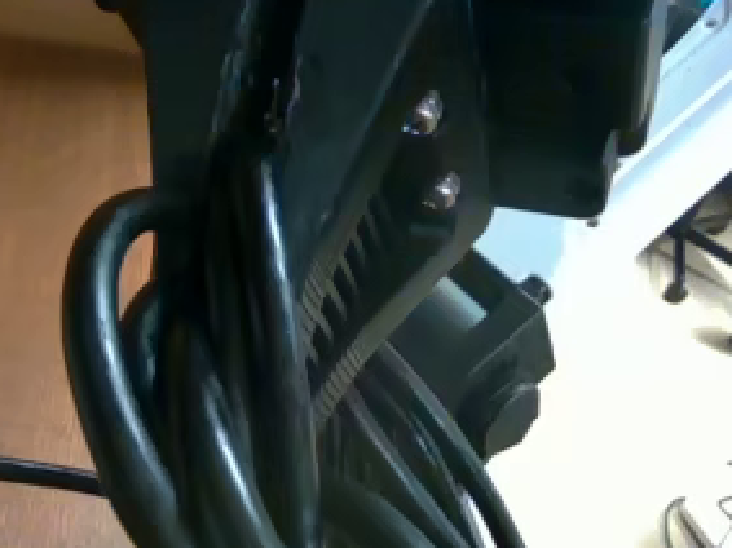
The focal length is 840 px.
Taking the spot at pixel (218, 295) as the reference, how far behind it is the spot at pixel (523, 342) in depth?
A. 5.2 cm B. 24.8 cm C. 8.8 cm D. 14.7 cm
B
Say which is more distant from the camera: the spot at pixel (712, 339) or the spot at pixel (728, 58).
A. the spot at pixel (728, 58) B. the spot at pixel (712, 339)
B
Order the spot at pixel (565, 259) and the spot at pixel (704, 489) by distance to the camera: which is closest?
A. the spot at pixel (565, 259) B. the spot at pixel (704, 489)
A
Tell me how far into the scene the spot at pixel (686, 422) sits, measured from the camera.
A. 215.1 cm B. 336.8 cm
A
